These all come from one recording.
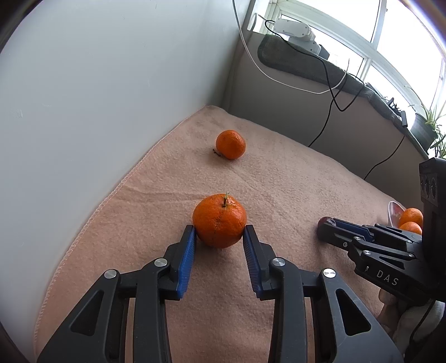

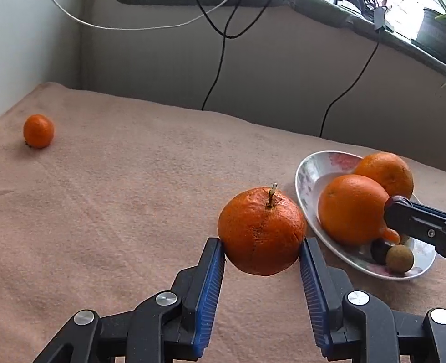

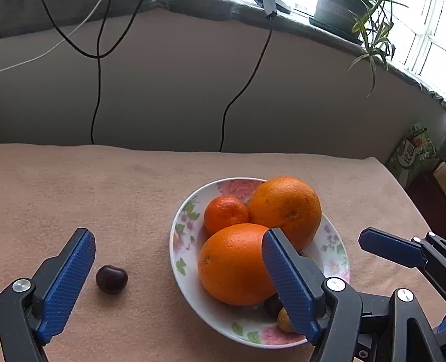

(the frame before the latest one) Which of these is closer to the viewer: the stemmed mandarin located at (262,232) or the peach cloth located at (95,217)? the stemmed mandarin
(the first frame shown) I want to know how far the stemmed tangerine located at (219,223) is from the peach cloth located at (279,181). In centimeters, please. 12.0 cm
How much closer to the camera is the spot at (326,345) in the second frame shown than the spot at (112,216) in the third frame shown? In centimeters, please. 17.5 cm
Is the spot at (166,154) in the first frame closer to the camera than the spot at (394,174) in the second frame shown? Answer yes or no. yes
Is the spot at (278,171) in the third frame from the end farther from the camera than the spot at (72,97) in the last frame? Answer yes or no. no
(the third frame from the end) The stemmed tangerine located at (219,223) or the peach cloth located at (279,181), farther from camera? the peach cloth
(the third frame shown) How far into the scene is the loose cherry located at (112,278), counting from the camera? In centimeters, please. 17.9 cm
